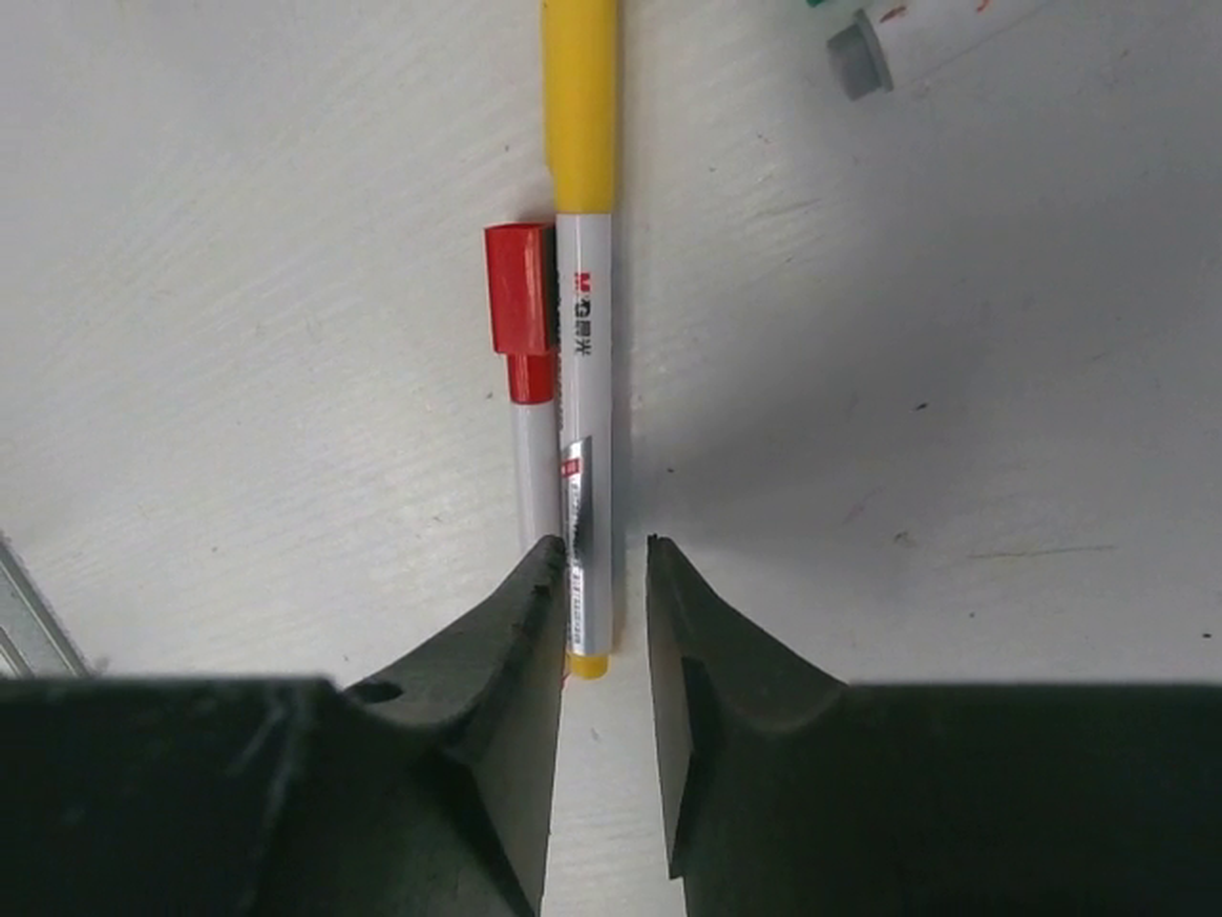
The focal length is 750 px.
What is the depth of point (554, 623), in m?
0.121
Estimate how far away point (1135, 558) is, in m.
0.130
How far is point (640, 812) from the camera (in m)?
0.187
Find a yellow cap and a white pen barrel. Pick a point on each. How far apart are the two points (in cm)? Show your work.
Yellow cap: at (579, 27), depth ≈ 11.9 cm
White pen barrel: at (583, 237), depth ≈ 13.3 cm
Difference across the image ≈ 3.0 cm
Depth difference = 13.3 - 11.9 = 1.4 cm
Distance = √(difference across the image² + depth difference²) = √(3.0² + 1.4²) = 3.3 cm
